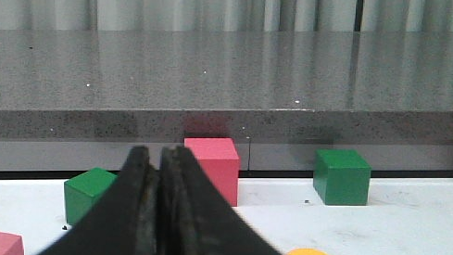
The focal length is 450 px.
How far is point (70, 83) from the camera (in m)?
0.682
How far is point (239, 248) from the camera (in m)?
0.072
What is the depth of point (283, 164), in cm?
59.0
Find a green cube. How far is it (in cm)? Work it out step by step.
Location: (343, 174)
Edges: (341, 204), (343, 149)
Apparent size = sqrt((343 - 341)^2 + (204 - 149)^2) = 55 px
True size: about 6.5 cm
Distance = focal length * true size / apparent size = 450 * 6.5 / 55 = 53.2 cm
